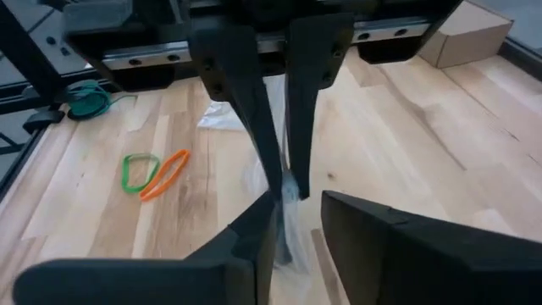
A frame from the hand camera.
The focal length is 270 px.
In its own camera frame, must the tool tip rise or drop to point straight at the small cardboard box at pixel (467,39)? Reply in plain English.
Direction: up.
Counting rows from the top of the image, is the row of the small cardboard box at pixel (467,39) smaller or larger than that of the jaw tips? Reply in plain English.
The row number is smaller for the small cardboard box at pixel (467,39).
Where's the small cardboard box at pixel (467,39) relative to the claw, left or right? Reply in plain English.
Looks like right.
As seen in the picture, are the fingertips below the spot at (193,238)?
No.
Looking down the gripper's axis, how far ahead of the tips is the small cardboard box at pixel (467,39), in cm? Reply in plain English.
33.1cm from the fingertips.
